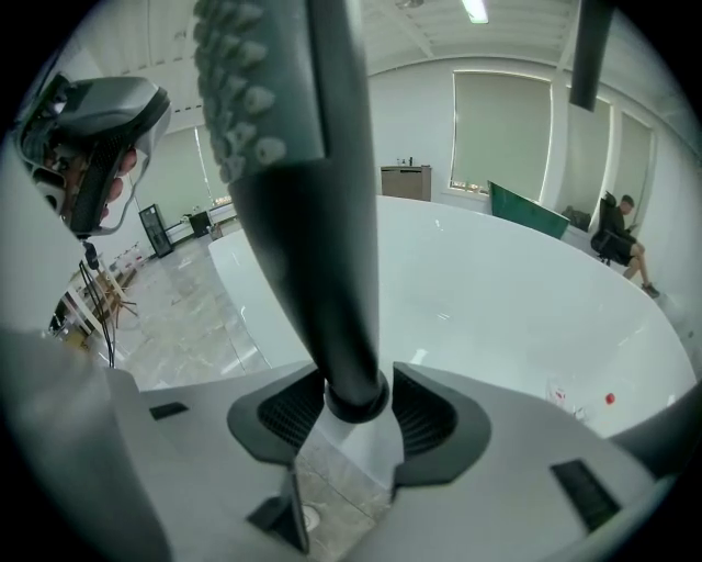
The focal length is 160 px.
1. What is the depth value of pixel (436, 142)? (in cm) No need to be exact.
226 cm.
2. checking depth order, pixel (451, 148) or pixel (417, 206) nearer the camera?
Pixel (417, 206).
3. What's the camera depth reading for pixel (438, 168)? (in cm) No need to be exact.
250 cm.
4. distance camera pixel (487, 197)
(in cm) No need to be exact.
218 cm.
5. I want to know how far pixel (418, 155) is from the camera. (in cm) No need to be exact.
257 cm.
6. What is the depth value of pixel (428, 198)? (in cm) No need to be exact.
274 cm.
